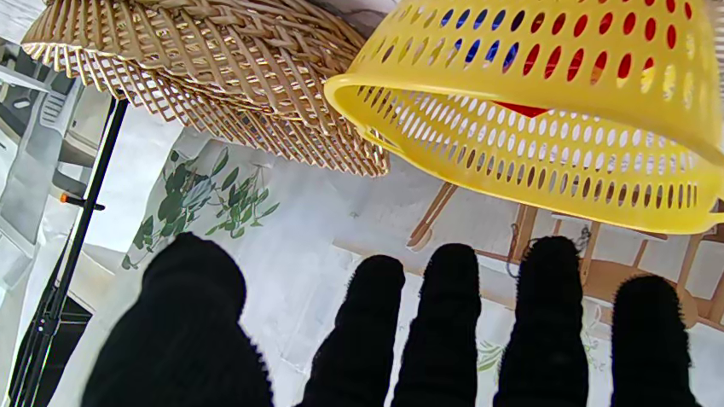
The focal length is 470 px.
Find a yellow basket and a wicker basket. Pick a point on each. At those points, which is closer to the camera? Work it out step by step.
Yellow basket: pixel (529, 80), depth ≈ 14.0 cm
Wicker basket: pixel (199, 42), depth ≈ 24.7 cm
Comparison: 14.0 < 24.7
Closer: yellow basket
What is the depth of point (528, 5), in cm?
15.6
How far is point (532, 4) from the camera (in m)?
0.155
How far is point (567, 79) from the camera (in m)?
0.137
